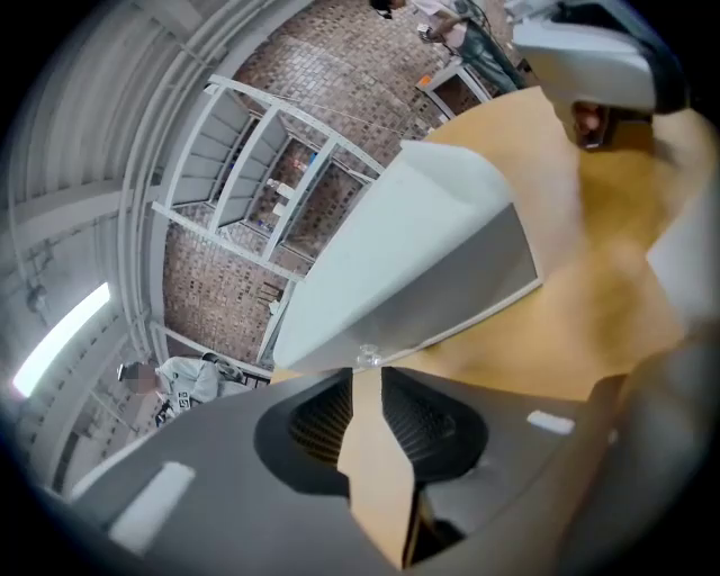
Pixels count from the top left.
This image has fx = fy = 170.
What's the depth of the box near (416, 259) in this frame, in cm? 7.6 centimeters
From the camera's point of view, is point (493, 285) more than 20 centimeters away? no
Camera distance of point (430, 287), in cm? 8.1 centimeters
